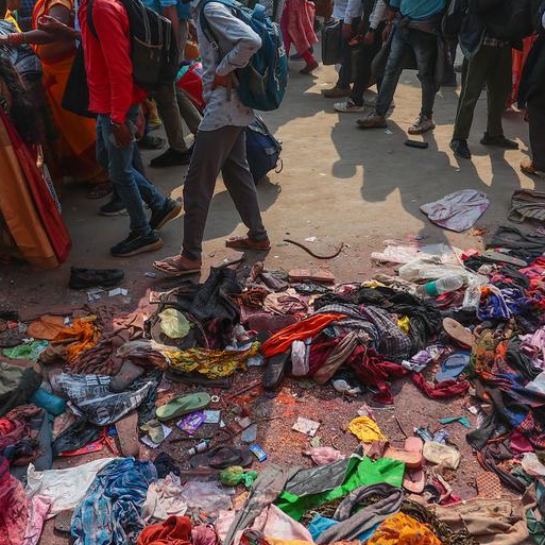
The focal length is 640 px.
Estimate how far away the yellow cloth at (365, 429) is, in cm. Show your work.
Edge pixels: (355, 417), (384, 440)
Actual size across the line of sight ≈ 19.1 cm
Size in the image = √((384 - 355)² + (440 - 417)²) = 37 px
Distance from the camera = focal length · actual size / size in the image = 640 · 19.1 / 37 = 330.4 cm
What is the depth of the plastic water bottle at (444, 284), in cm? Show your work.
Edge pixels: (424, 291), (466, 278)
Actual size across the line of sight ≈ 28.6 cm
Size in the image = √((466 - 424)² + (291 - 278)²) = 44 px
Distance from the camera = focal length · actual size / size in the image = 640 · 28.6 / 44 = 416.0 cm
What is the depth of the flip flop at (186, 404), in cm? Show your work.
Edge pixels: (155, 415), (210, 396)
Actual size across the line of sight ≈ 30.9 cm
Size in the image = √((210 - 155)² + (415 - 396)²) = 58 px
Distance from the camera = focal length · actual size / size in the image = 640 · 30.9 / 58 = 341.0 cm
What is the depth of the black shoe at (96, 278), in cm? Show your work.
Edge pixels: (68, 278), (123, 278)
Actual size across the line of sight ≈ 38.6 cm
Size in the image = 123 - 68 = 55 px
Distance from the camera = focal length · actual size / size in the image = 640 · 38.6 / 55 = 449.2 cm
